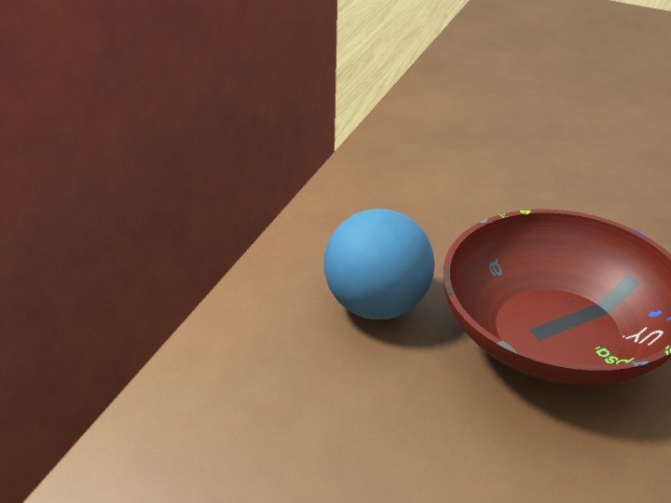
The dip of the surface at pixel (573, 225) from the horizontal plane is 73 degrees.
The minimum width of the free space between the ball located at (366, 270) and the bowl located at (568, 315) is 0.5 centimeters.
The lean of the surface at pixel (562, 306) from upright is 90 degrees.
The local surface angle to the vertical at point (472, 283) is 47 degrees.
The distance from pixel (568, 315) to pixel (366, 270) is 11.4 centimeters.
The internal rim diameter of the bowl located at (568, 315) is 11.6 centimeters.
